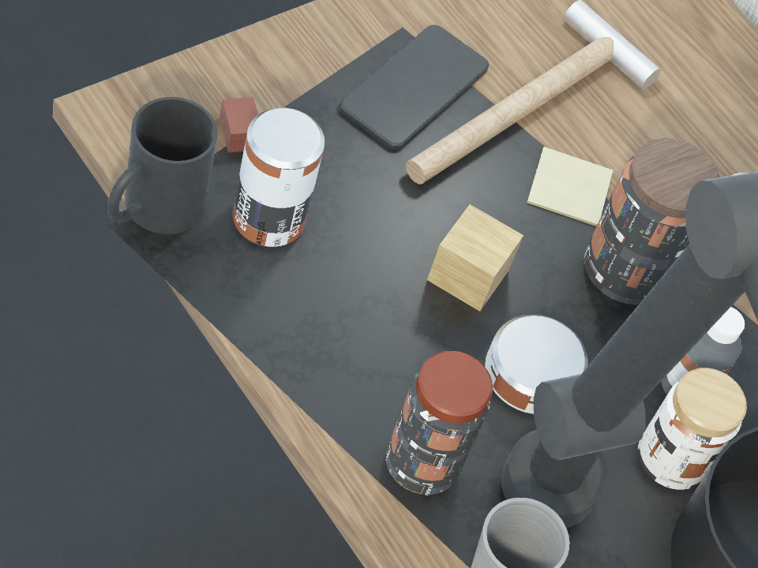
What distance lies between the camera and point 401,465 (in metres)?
1.413

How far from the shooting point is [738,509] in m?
1.481

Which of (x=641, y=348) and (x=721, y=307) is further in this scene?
(x=641, y=348)

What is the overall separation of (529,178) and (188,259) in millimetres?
341

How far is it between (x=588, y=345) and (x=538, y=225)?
0.134m

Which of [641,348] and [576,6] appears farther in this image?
[576,6]

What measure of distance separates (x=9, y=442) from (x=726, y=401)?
119.5 centimetres

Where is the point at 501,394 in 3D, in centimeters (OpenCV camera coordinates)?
(10.5, 9.5, 149.5)

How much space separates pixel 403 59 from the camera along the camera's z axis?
5.557 feet

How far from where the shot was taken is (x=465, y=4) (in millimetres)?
1762

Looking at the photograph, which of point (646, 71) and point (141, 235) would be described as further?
point (646, 71)

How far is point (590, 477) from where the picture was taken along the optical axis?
1.436 m

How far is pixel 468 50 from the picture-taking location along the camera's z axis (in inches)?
67.56

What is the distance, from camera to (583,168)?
5.458 ft

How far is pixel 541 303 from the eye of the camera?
1570mm

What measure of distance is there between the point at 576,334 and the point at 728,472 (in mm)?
186

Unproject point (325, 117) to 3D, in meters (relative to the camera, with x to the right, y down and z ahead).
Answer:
(-0.050, -0.157, 1.646)
